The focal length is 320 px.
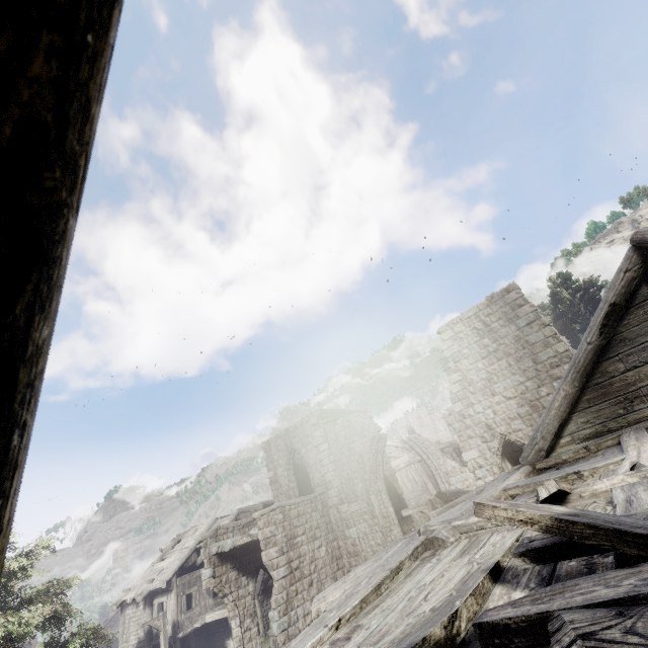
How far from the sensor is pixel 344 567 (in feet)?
56.2

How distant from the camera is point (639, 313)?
21.7ft

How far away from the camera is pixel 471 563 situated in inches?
112

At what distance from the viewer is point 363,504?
17.7 meters

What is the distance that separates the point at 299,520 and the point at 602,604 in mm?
18233

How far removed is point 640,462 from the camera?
12.2 ft

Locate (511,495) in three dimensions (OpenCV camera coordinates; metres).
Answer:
(3.13, 2.86, 5.41)

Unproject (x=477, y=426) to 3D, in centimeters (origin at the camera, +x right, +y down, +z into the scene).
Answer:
(703, 471, 1485)

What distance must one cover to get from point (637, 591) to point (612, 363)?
7454 mm

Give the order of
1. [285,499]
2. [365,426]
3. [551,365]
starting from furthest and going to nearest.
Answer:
[285,499] > [365,426] > [551,365]

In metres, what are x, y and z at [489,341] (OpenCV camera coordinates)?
(7.78, 0.83, 15.22)

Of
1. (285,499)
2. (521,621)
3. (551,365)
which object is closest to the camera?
(521,621)

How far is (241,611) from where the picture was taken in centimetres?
1558

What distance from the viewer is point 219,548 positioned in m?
15.9

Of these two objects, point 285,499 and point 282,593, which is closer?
point 282,593

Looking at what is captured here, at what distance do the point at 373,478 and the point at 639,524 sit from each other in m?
17.5

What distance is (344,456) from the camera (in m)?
19.1

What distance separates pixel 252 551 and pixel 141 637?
12.6 meters

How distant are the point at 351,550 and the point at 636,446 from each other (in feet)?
53.5

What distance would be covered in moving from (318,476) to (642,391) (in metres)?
16.7

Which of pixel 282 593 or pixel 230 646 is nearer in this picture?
pixel 282 593

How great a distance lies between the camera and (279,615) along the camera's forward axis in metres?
13.7
